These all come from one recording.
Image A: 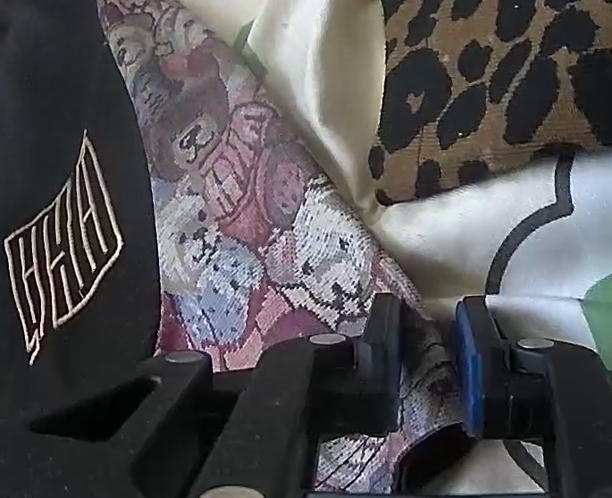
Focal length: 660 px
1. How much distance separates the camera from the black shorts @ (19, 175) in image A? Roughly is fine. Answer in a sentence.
The camera depth at the black shorts @ (19, 175) in image A is 0.33 m.
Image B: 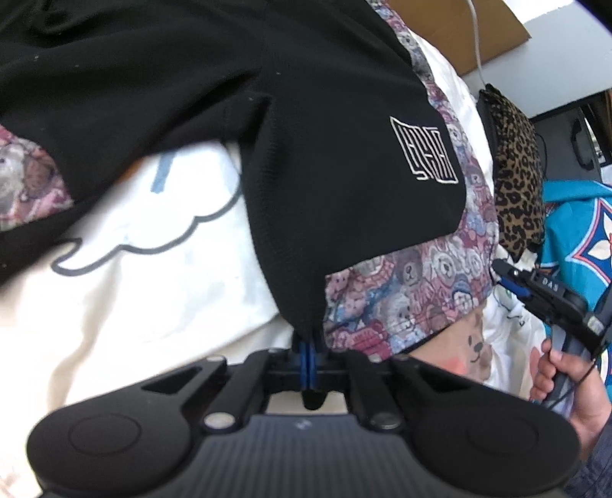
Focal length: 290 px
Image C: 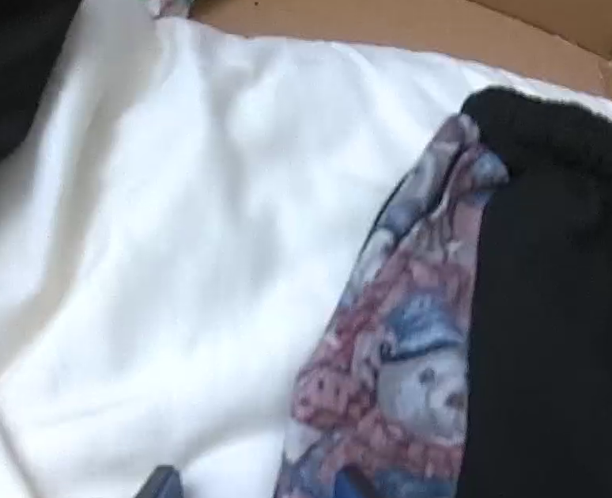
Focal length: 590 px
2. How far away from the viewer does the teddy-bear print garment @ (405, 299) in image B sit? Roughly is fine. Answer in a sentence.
The z-distance from the camera to the teddy-bear print garment @ (405, 299) in image B is 0.20 m.
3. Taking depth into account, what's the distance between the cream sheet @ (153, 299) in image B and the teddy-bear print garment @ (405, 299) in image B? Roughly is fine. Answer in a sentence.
The vector from the cream sheet @ (153, 299) in image B to the teddy-bear print garment @ (405, 299) in image B has a length of 0.17 m.
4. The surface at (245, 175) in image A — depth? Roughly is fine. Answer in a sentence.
The distance between the lens and the surface at (245, 175) in image A is 0.21 m.
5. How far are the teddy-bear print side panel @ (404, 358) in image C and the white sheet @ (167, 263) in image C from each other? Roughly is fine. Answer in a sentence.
A string stretched from the teddy-bear print side panel @ (404, 358) in image C to the white sheet @ (167, 263) in image C would measure 0.08 m.
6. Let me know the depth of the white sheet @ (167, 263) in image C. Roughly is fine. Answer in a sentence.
The white sheet @ (167, 263) in image C appears at a camera distance of 0.18 m.
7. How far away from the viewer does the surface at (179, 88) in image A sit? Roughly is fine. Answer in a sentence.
As far as I can tell, the surface at (179, 88) in image A is 0.24 m from the camera.
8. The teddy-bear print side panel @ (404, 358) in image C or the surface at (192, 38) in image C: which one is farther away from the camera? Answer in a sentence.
For the teddy-bear print side panel @ (404, 358) in image C versus the surface at (192, 38) in image C, the deeper object is the surface at (192, 38) in image C.
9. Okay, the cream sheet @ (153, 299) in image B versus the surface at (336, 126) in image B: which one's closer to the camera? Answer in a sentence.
Of the cream sheet @ (153, 299) in image B and the surface at (336, 126) in image B, nearest the camera position is the cream sheet @ (153, 299) in image B.
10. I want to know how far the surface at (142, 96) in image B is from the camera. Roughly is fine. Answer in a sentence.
The surface at (142, 96) in image B sits 0.12 m from the camera.
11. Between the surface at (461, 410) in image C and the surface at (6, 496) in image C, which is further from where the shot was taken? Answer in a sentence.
From the camera's viewpoint, the farther of the surface at (6, 496) in image C and the surface at (461, 410) in image C is the surface at (461, 410) in image C.
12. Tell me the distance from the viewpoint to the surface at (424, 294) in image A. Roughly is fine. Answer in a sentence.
The surface at (424, 294) in image A sits 0.18 m from the camera.
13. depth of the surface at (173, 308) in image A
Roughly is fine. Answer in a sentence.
The surface at (173, 308) in image A lies at roughly 0.22 m from the camera.
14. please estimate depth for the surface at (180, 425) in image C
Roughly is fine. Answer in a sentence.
The surface at (180, 425) in image C has a depth from the camera of 0.15 m.
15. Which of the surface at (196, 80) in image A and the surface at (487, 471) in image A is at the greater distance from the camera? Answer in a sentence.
Between the surface at (487, 471) in image A and the surface at (196, 80) in image A, the one that lies farther from the camera is the surface at (196, 80) in image A.
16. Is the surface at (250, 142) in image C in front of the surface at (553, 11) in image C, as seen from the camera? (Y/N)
Y
